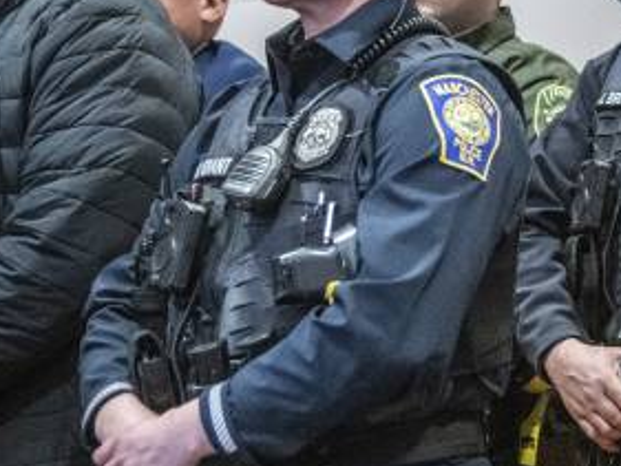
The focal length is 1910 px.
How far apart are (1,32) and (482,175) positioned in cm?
93

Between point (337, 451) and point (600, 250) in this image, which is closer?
point (337, 451)

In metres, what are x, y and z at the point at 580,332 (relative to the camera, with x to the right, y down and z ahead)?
(0.43, 0.16, 3.04)

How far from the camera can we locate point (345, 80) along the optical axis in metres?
2.36

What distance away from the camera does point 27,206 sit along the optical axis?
2644 millimetres

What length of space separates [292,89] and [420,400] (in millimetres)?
489

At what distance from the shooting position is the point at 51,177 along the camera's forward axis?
2.67 meters

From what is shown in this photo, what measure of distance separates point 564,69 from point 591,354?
46.8 inches

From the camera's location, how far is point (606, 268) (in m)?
3.09

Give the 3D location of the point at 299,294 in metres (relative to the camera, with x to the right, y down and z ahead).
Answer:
(-0.01, 0.07, 2.20)

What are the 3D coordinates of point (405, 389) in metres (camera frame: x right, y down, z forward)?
(0.11, 0.18, 2.14)

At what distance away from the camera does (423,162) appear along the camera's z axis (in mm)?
2191

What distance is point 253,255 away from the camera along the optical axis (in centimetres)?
227

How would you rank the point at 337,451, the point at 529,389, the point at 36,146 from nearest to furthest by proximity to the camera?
the point at 337,451, the point at 36,146, the point at 529,389

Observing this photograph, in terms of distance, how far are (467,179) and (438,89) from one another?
0.12 metres

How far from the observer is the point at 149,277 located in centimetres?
242

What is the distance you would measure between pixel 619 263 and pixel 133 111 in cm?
84

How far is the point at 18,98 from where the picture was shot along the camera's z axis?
2742mm

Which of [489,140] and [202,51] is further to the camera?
[202,51]

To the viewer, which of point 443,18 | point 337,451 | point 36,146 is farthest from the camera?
point 443,18

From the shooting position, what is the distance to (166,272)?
2.35m

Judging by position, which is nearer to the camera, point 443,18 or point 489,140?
point 489,140

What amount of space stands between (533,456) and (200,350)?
1.24m
